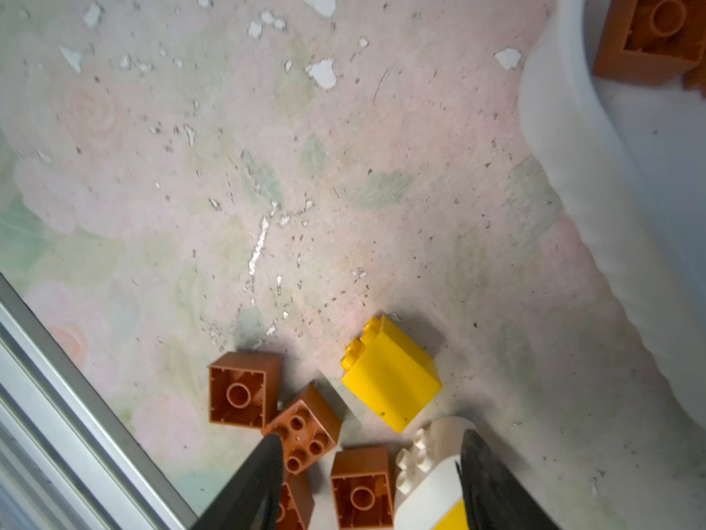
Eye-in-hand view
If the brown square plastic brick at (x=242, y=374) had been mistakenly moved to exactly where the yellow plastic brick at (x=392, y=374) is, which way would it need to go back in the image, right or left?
left

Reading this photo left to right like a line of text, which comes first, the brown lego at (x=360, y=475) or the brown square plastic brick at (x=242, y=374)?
the brown square plastic brick

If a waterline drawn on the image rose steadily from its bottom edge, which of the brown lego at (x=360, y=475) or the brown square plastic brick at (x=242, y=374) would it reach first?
the brown lego

